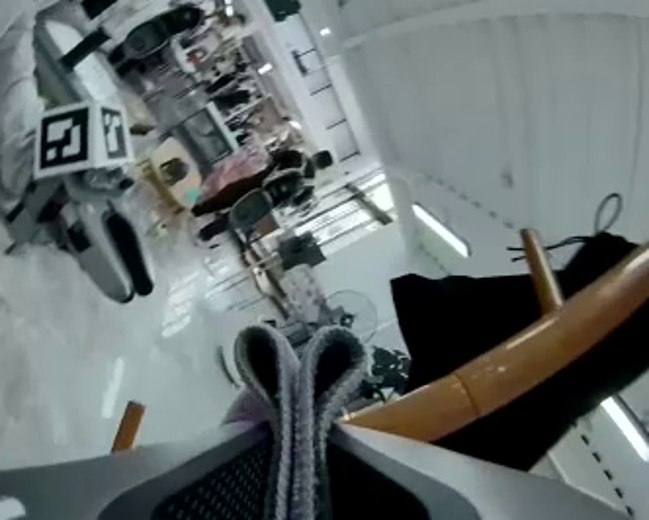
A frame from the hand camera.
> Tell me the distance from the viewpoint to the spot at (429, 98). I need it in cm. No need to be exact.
roughly 283 cm
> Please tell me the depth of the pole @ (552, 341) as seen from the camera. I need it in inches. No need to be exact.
roughly 6 in
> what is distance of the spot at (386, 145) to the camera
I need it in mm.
roughly 4408 mm
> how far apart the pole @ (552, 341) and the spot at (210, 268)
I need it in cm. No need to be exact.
roughly 328 cm
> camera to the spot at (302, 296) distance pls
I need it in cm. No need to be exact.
roughly 517 cm
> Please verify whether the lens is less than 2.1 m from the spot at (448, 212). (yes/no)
no
